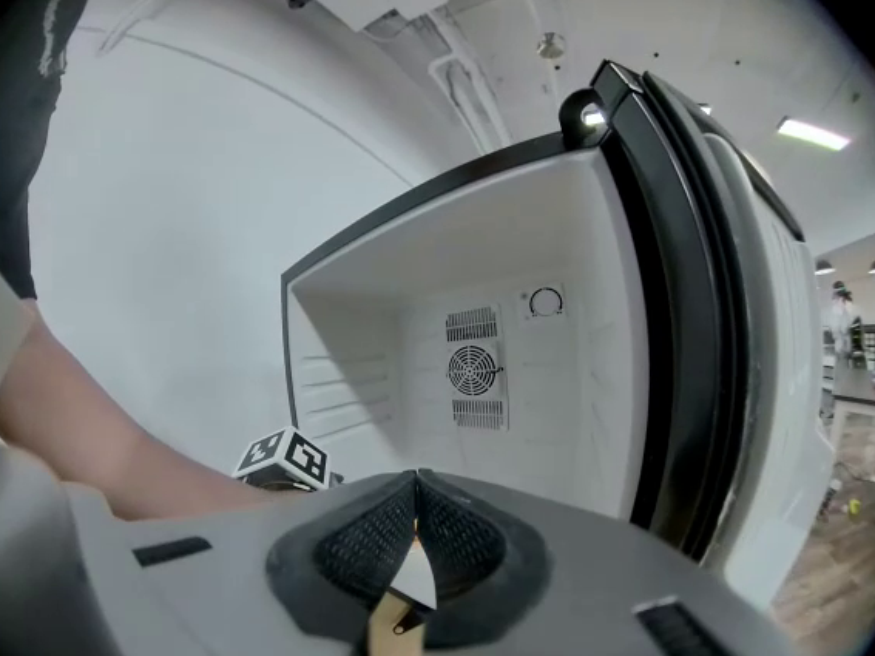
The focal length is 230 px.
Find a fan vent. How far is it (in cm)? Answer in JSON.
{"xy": [472, 369], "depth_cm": 35.3}
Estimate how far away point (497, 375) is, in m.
0.331
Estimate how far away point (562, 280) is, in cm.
27.1
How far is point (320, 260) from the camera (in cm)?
24.0
